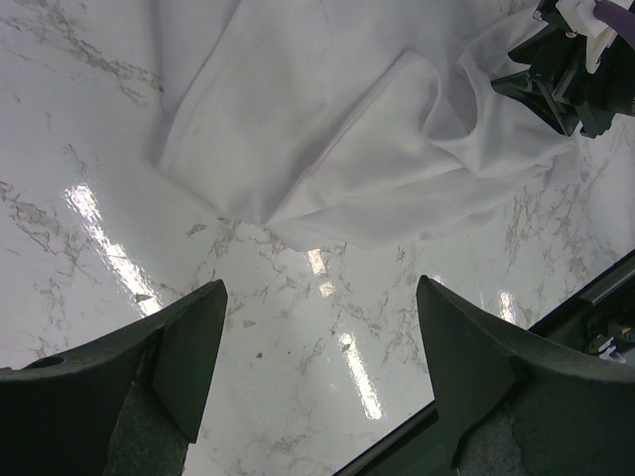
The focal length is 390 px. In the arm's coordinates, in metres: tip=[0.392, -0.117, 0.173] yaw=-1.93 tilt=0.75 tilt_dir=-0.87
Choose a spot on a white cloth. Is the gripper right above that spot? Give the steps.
White cloth: at (335, 121)
Spot straight below the gripper: (233, 218)
Gap right in the image ~ 0.083 m
Gap up in the image ~ 0.071 m
Image right, in the arm's axes = (cos(yaw), sin(yaw)) = (cos(-1.93), sin(-1.93)) = (-0.352, -0.936)
Image up, in the arm's axes = (-sin(yaw), cos(yaw)) = (0.936, -0.352)
Move = gap right * image right + gap up * image up = 0.083 * (-0.352, -0.936) + 0.071 * (0.936, -0.352) = (0.037, -0.103) m
Goal = tip + move = (0.392, -0.117) + (0.037, -0.103) = (0.429, -0.220) m
Distance to move = sqrt(0.037**2 + (-0.103)**2) = 0.109 m
Lined up (within 0.02 m)? 0.109 >= 0.02, so no
